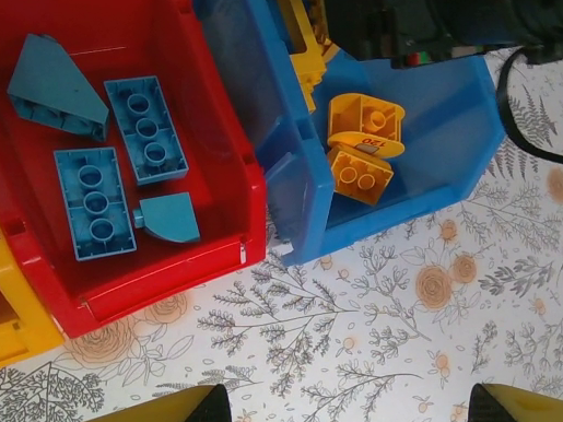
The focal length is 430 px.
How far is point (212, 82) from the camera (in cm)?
23.1
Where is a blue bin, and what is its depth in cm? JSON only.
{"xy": [453, 130], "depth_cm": 31.1}
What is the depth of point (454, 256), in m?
0.39
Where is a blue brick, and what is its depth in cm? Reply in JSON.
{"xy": [89, 172], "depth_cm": 24.7}
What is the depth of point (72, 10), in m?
0.23
